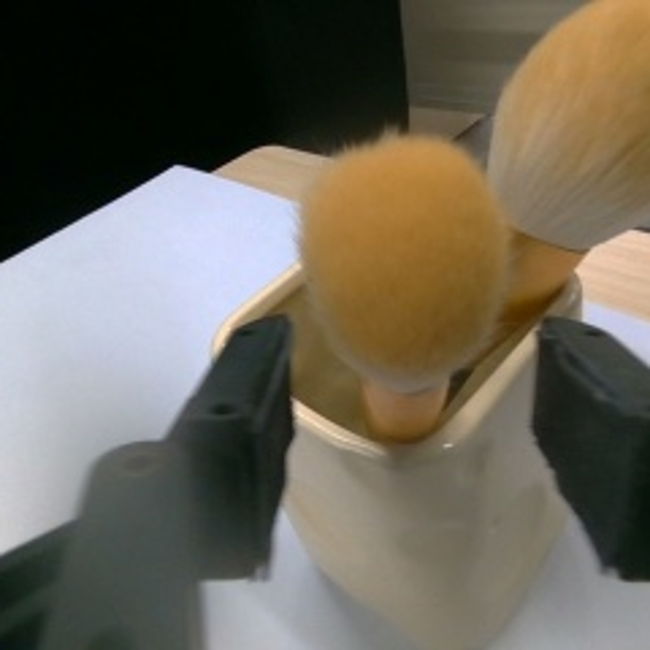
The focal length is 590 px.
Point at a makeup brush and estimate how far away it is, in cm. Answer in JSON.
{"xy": [399, 212], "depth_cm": 7.6}
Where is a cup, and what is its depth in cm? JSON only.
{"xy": [429, 518], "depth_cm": 13.3}
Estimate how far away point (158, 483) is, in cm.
6.6
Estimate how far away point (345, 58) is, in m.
1.149
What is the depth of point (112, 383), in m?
0.330
